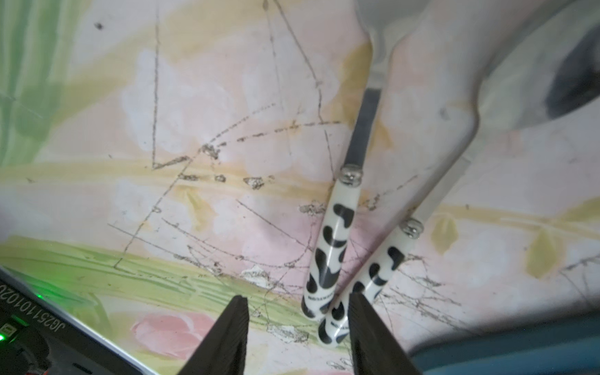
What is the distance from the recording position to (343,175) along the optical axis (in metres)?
0.087

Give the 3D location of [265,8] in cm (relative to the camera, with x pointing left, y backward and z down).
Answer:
(1.1, -6.9, -5.2)

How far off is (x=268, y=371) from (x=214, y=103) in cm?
18.7

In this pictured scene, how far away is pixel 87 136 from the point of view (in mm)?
93

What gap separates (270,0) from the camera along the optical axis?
68mm

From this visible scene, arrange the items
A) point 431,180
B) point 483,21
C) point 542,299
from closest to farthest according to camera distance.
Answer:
point 483,21, point 431,180, point 542,299

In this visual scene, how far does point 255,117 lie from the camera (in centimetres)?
8.6

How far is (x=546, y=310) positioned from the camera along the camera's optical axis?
0.429 feet

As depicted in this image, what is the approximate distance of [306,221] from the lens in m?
0.109

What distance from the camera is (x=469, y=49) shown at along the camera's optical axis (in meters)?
0.071

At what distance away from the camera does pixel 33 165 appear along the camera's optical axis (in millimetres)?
102

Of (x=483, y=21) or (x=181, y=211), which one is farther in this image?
(x=181, y=211)

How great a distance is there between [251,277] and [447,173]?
107mm

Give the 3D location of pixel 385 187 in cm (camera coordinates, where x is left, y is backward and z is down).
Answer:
(-3.6, -9.8, 0.0)

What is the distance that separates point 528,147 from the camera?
0.086 metres

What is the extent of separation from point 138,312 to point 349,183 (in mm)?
160

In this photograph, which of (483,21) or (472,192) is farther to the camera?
(472,192)

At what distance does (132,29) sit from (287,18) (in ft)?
0.168

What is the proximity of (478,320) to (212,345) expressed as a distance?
149 mm

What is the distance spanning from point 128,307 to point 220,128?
0.138 m

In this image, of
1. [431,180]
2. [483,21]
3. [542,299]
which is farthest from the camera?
[542,299]

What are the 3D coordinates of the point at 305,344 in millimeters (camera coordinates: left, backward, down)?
(-4, -161, 99)

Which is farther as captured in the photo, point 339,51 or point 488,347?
point 488,347
